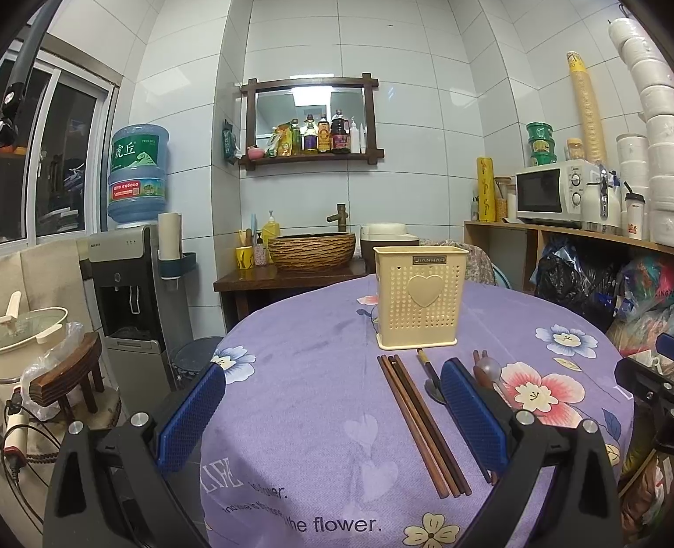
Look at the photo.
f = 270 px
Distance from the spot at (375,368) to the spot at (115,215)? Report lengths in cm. about 103.0 cm
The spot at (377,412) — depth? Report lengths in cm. about 26.2 cm
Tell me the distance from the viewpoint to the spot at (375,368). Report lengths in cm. about 35.1 cm
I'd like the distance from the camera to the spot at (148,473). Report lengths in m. about 0.040 m
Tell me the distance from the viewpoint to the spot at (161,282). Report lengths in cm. about 82.4 cm
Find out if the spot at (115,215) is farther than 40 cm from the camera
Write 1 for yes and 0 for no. 1
